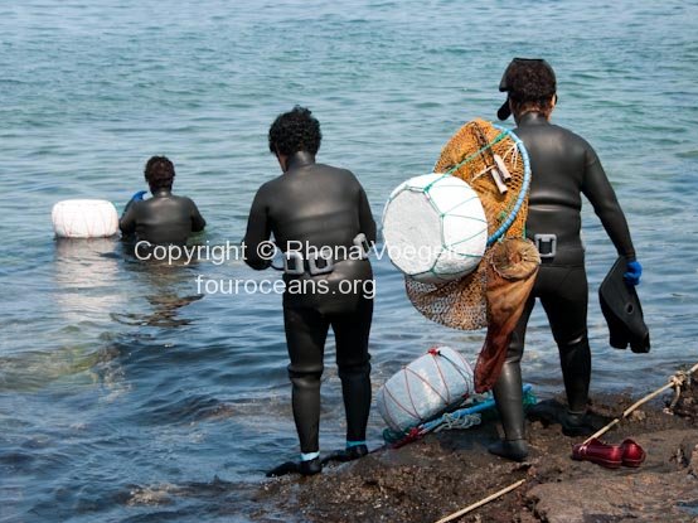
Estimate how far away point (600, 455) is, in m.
6.012
